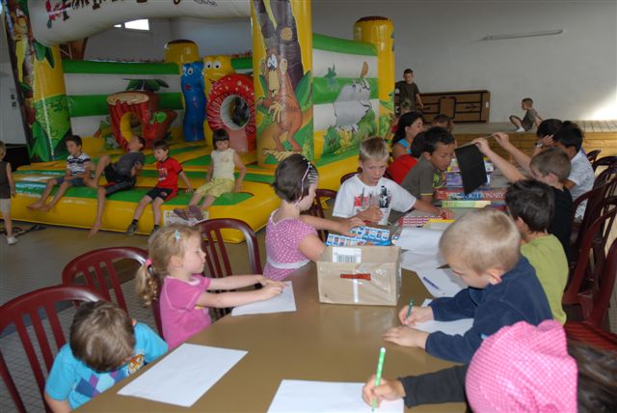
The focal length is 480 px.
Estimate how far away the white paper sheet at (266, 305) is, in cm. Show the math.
Edge pixels: (231, 310), (295, 300)
Actual size across the line of sight ≈ 22.5 cm
Size in the image = √((295 − 231)² + (310 − 300)²) = 65 px
Depth = focal length × actual size / size in the image = 480 × 22.5 / 65 = 166.2 cm
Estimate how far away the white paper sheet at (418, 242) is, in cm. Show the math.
Edge pixels: (395, 242), (438, 248)
Actual size across the line of sight ≈ 20.7 cm
Size in the image = √((438 − 395)² + (248 − 242)²) = 43 px
Depth = focal length × actual size / size in the image = 480 × 20.7 / 43 = 231.1 cm
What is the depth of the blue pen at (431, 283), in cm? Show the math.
Edge pixels: (423, 276), (439, 290)
Actual size across the line of sight ≈ 8.1 cm
Size in the image = √((439 − 423)² + (290 − 276)²) = 21 px
Depth = focal length × actual size / size in the image = 480 × 8.1 / 21 = 185.1 cm
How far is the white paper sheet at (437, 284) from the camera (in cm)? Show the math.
Edge pixels: (415, 271), (466, 287)
Actual size across the line of sight ≈ 20.1 cm
Size in the image = √((466 − 415)² + (287 − 271)²) = 53 px
Depth = focal length × actual size / size in the image = 480 × 20.1 / 53 = 182.0 cm
